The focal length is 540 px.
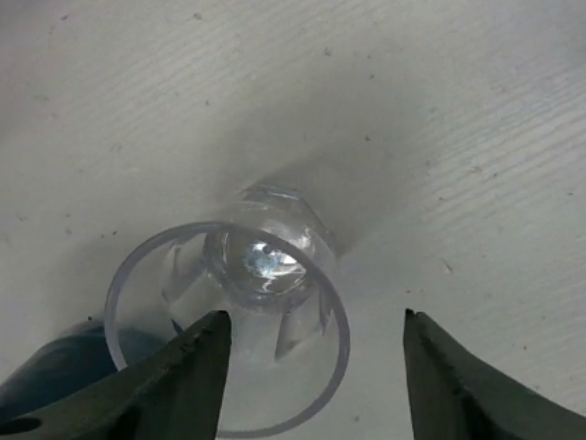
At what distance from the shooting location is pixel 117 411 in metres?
0.079

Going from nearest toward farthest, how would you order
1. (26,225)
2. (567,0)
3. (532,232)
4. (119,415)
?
(119,415) < (567,0) < (532,232) < (26,225)

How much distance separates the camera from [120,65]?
0.629 ft

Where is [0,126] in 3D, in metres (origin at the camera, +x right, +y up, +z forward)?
(-0.104, 0.033, 0.205)

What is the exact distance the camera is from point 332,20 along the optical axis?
17.8 centimetres

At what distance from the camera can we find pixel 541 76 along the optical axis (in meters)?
0.173

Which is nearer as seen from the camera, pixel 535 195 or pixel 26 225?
pixel 535 195

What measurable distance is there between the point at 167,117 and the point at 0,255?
9.1 centimetres

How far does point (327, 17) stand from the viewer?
0.178 m

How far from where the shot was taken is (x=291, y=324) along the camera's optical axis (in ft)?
0.692

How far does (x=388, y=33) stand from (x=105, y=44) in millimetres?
95

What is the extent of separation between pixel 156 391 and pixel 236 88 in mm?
121

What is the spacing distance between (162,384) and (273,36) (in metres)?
0.125

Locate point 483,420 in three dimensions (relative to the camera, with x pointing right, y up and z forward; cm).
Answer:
(2.8, -2.9, 7.4)

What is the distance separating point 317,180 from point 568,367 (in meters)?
0.126

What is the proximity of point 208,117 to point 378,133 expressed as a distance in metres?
0.059

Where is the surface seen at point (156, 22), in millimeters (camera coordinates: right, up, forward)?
(-44, 65, 186)

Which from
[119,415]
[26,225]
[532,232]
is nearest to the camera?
[119,415]

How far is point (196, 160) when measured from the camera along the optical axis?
0.651 ft

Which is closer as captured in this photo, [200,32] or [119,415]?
[119,415]

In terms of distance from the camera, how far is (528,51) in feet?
0.562

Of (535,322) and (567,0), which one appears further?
(535,322)

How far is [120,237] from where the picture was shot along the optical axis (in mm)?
212
